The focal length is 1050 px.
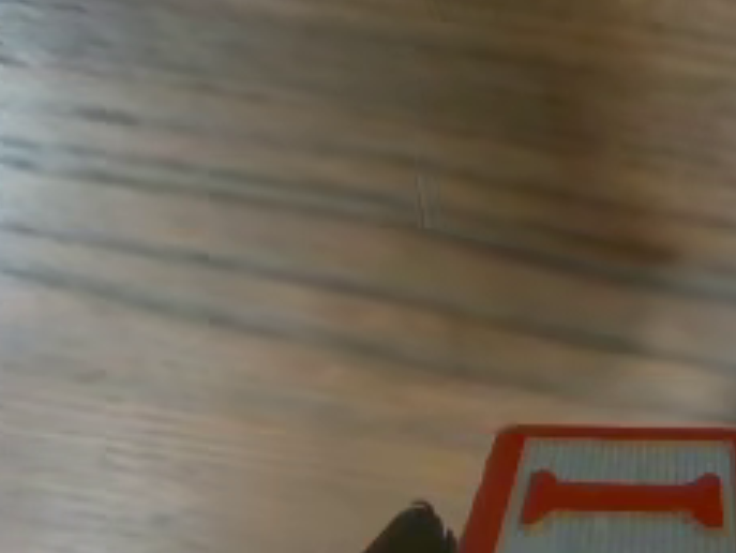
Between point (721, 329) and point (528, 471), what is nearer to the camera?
point (528, 471)

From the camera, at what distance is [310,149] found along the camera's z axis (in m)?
0.118

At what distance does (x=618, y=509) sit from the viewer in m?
0.093

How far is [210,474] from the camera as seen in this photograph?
6.39 inches

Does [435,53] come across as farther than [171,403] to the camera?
No

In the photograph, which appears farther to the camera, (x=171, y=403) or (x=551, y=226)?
(x=171, y=403)

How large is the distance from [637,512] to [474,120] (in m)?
0.044

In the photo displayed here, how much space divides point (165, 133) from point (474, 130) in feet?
0.113

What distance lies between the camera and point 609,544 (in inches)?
3.54

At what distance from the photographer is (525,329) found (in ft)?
0.423

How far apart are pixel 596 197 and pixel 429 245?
2.1 cm

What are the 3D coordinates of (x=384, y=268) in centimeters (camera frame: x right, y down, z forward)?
(0.2, -0.1, 12.7)

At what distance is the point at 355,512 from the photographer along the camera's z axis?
0.529 ft

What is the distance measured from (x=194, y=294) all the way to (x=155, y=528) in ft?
0.173

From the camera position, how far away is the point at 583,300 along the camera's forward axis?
124mm

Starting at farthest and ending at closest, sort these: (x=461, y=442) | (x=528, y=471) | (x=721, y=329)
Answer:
(x=461, y=442) → (x=721, y=329) → (x=528, y=471)

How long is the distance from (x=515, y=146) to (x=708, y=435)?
0.037m

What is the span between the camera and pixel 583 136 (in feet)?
0.355

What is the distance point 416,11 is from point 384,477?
74 millimetres

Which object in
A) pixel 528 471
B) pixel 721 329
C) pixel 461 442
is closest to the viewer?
pixel 528 471

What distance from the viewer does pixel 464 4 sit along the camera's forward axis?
10.2 cm

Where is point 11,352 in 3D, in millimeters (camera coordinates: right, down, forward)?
(-45, 9, 153)

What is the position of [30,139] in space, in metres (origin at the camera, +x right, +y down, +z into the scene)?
(-0.037, -0.016, 0.127)
